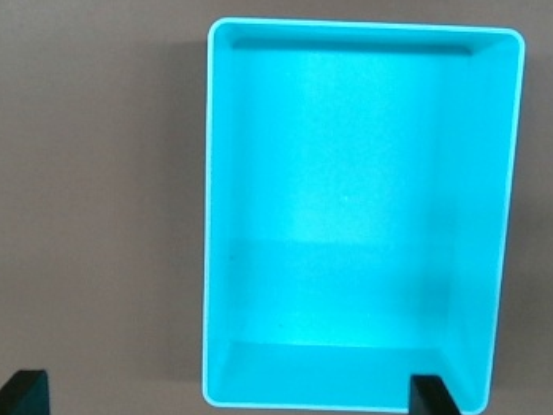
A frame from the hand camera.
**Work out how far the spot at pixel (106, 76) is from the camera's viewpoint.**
It's about 55.7 cm away.

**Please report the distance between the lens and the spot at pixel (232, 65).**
Around 54.0 cm.

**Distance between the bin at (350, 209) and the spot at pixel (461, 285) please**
Looks like 12.2 cm.

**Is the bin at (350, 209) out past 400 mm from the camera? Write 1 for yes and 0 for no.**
1

